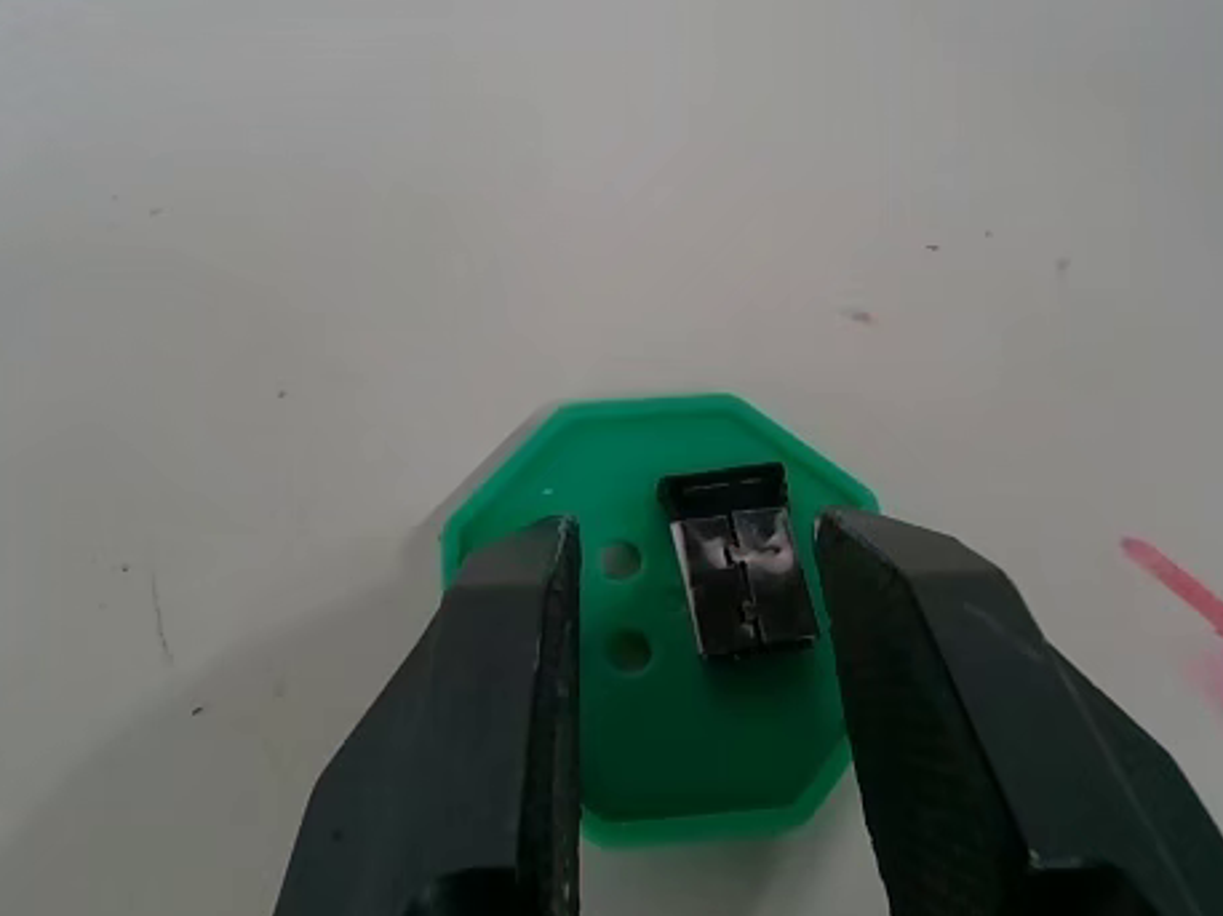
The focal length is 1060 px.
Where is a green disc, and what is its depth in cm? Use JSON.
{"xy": [655, 746], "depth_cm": 10.0}
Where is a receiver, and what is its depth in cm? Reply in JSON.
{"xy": [735, 564], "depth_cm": 10.6}
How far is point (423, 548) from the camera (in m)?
0.111
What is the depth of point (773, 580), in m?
0.105
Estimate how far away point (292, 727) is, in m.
0.104
